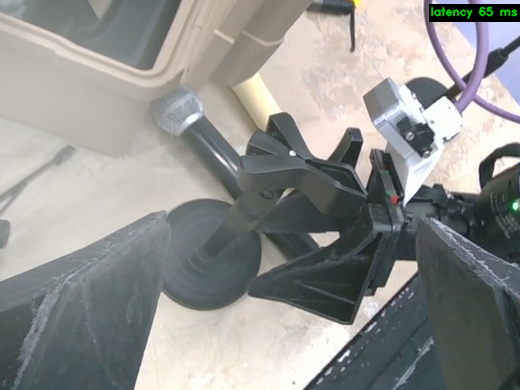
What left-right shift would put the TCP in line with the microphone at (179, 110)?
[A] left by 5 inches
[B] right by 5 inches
A
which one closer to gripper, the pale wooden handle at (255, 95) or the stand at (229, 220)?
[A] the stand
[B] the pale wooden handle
A
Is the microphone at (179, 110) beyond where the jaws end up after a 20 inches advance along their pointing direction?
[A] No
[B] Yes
A
